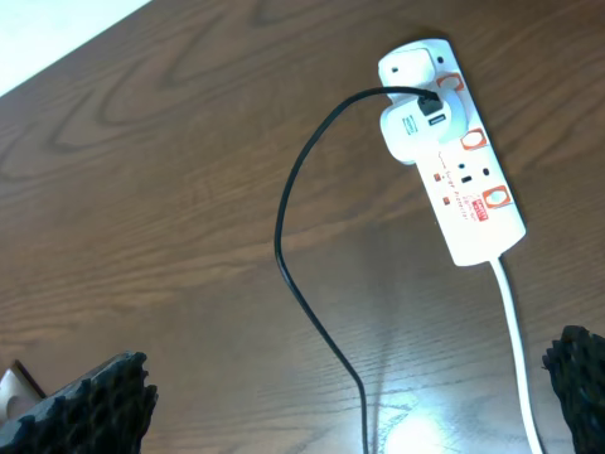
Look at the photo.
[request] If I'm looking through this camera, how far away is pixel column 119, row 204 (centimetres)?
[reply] Close to 52.6cm.
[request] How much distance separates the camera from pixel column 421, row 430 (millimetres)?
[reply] That's 382mm.
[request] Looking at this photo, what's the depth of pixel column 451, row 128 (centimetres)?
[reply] I'd say 32.1cm.
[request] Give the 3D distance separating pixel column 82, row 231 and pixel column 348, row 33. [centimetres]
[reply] Best guess: 41.1cm.
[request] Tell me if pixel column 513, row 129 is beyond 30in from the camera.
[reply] Nope
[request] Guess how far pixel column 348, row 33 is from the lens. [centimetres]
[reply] Roughly 41.5cm.
